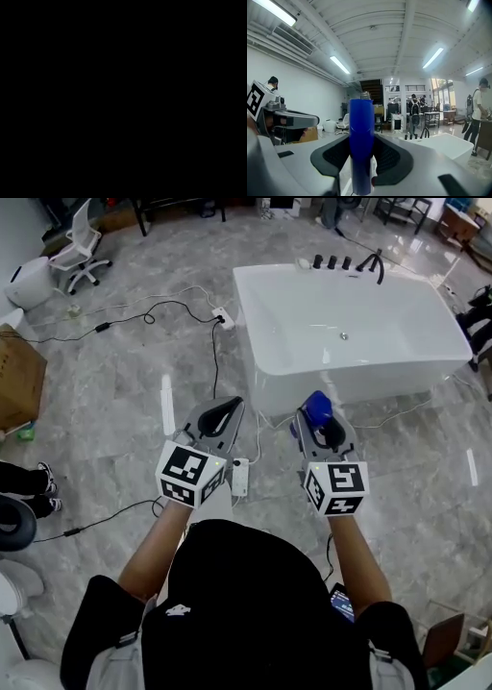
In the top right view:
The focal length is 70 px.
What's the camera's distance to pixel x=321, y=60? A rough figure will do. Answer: 2.1 m.
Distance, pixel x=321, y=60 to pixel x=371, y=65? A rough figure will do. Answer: I get 2.1 m.
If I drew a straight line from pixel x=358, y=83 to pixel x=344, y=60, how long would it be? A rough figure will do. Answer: roughly 2.3 m
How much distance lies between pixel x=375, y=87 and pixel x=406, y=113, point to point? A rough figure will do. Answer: Close to 2.5 m.
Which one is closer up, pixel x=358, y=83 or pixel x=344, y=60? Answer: Pixel x=344, y=60 sits closer.
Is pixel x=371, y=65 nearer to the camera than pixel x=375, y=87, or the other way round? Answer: Pixel x=371, y=65.
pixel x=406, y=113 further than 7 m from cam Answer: No
